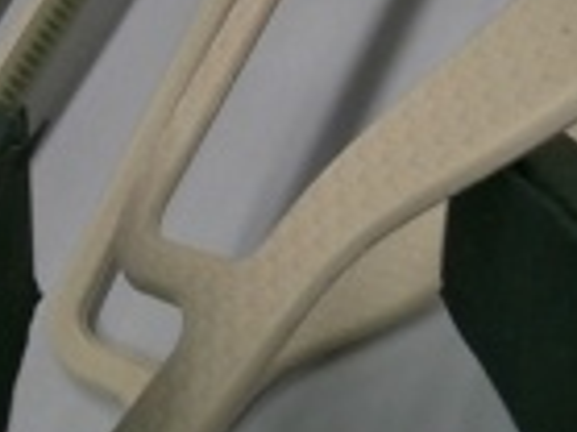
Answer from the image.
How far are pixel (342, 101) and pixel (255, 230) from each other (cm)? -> Around 2.6cm
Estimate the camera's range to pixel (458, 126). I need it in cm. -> Around 8.2cm
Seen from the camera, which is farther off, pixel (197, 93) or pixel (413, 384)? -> Pixel (197, 93)
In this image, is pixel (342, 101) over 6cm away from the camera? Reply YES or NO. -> YES
